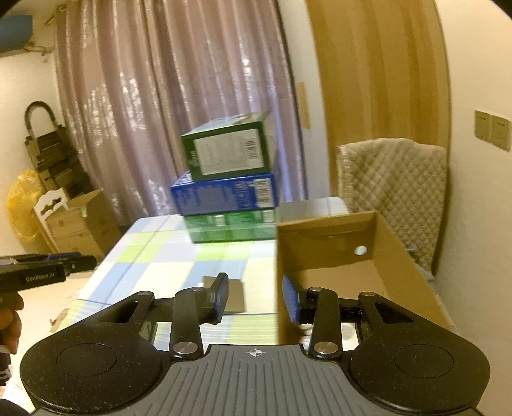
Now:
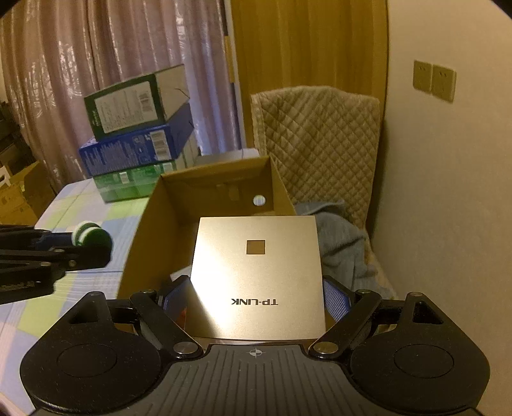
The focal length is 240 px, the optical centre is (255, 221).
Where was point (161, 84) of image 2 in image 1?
[267, 132]
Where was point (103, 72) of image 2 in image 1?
[169, 107]
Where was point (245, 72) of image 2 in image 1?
[332, 123]
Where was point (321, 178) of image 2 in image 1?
[396, 225]
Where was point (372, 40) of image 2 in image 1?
[437, 91]
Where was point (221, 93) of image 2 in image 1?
[287, 137]
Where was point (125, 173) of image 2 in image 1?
[221, 217]
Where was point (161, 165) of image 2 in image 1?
[261, 212]
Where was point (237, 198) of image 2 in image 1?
[344, 249]
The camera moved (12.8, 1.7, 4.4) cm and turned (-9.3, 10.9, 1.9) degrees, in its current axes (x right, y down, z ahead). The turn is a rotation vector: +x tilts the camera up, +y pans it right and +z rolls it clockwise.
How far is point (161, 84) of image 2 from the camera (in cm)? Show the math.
Same point in image 1: (267, 132)
Lens distortion: too large to triangulate
Depth ~ 43.8 cm
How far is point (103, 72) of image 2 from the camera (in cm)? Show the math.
Same point in image 1: (169, 107)
Lens distortion: too large to triangulate
Depth ~ 105.8 cm
